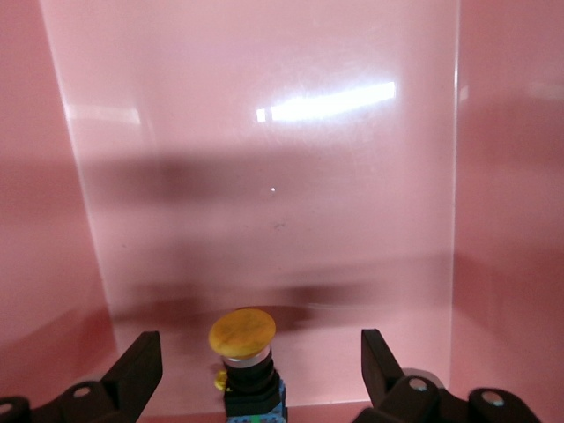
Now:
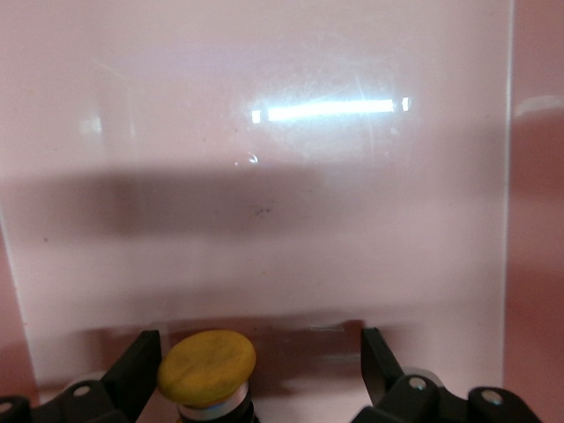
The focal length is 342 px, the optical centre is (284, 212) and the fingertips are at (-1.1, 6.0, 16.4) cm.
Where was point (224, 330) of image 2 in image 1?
[252, 309]
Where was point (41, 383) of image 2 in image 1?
[114, 315]
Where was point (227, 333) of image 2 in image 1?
[255, 311]
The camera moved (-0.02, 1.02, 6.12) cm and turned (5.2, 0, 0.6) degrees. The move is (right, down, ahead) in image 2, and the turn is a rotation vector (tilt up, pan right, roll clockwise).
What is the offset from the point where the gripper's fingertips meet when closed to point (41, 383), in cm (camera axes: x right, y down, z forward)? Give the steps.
Same point in image 1: (114, 315)
Lens distortion: small
Without the rotation = (114, 315) rotated by (-5.2, 0, -0.6) degrees = (110, 352)
Parallax in x = 110 − 41 = 69 px
Pixels from centre = 110 − 284 = -174 px
Depth = (focal length × move right − pixels from centre × move ahead) / parallax = (342 × (-0.02) − (-174) × 6.12) / 69 = (-6.84 − (-1064.88)) / 69 = 1058.04 / 69 = 15.3 cm
Right of the camera = (x − centre x) × depth / focal length = (41 − 284) × 15.3 / 342 = -10.9 cm
Down from the camera = (y − centre y) × depth / focal length = (383 − 212) × 15.3 / 342 = 7.7 cm
From the fingertips = (right, down, depth) − fingertips = (-10.9, 7.7, 15.3) − (-1.1, 6.0, 16.4) = (-9.8, 1.7, -1.1) cm
Would the fingertips close on that exact spot? no
